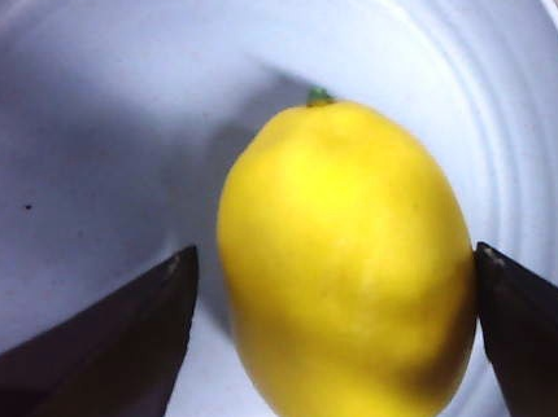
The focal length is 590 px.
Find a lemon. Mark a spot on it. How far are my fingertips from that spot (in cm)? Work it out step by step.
Where the fingertips would meet: pixel (336, 264), depth: about 13.3 cm
Lemon: pixel (345, 245), depth: about 11.5 cm
Ahead = object depth - fingertip depth = 11.5 - 13.3 = -1.8 cm
Right of the fingertips: about 0.2 cm
Down from the fingertips: about -0.7 cm
Straight-line distance = sqrt(ahead^2 + right^2 + down^2) = sqrt((-1.8)^2 + 0.2^2 + (-0.7)^2) = 1.9 cm
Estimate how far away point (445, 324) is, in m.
0.12
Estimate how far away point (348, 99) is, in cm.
19.4
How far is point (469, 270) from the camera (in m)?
0.13
